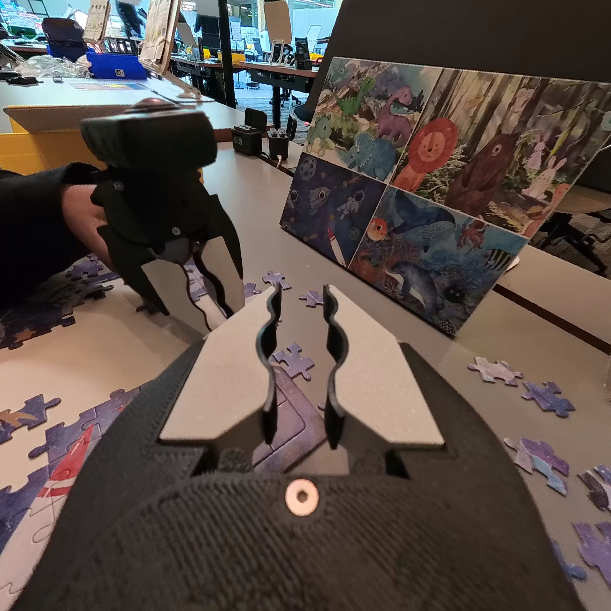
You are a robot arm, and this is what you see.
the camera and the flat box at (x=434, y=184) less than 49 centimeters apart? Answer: yes
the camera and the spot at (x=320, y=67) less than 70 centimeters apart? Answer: yes
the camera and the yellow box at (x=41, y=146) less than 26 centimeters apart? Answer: no
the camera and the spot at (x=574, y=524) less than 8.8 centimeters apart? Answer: no
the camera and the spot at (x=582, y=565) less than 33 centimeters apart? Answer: yes
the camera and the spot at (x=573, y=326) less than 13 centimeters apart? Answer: no
